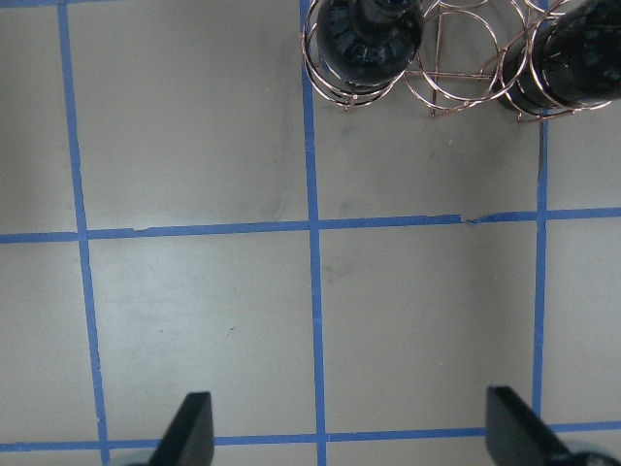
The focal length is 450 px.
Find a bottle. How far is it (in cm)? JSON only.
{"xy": [367, 38], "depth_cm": 27.7}
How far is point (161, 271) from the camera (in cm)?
47.9
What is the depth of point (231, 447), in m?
0.504
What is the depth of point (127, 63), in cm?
45.2
